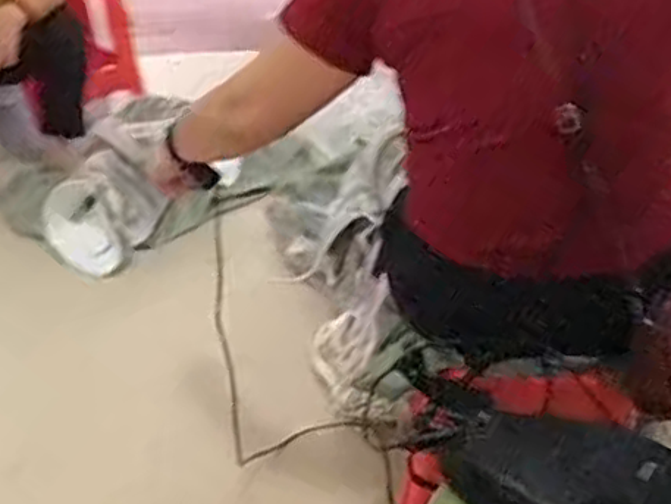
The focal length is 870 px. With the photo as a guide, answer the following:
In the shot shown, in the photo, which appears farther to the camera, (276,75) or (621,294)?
(276,75)

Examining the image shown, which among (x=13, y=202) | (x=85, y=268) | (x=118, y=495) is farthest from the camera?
(x=13, y=202)

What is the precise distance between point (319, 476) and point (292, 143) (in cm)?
121.9

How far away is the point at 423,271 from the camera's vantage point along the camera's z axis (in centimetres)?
98.1

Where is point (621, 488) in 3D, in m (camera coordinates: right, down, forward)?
(0.289, 0.239, 0.857)

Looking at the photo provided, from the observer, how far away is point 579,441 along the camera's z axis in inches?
34.71

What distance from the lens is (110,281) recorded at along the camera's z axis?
1.750 metres

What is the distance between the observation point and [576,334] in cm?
94.6

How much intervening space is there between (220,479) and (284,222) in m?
0.790

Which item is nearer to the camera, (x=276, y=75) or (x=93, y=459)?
(x=276, y=75)

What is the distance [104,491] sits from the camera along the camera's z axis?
4.240 ft

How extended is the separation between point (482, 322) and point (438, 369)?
0.266 ft

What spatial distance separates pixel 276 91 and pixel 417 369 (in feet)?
1.194

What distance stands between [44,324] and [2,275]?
251 mm

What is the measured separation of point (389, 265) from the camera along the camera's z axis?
998 millimetres

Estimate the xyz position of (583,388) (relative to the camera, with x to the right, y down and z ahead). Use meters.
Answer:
(0.284, 0.156, 0.976)

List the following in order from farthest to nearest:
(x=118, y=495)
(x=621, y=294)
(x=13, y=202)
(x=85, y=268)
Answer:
(x=13, y=202) > (x=85, y=268) > (x=118, y=495) > (x=621, y=294)

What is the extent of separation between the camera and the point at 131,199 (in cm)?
193.5

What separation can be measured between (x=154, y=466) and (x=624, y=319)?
2.466 ft

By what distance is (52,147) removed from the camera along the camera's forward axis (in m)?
2.285

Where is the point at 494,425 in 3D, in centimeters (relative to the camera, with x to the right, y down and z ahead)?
(16.7, 18.2, 90.1)

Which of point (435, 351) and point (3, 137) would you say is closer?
point (435, 351)

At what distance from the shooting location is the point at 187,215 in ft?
6.917
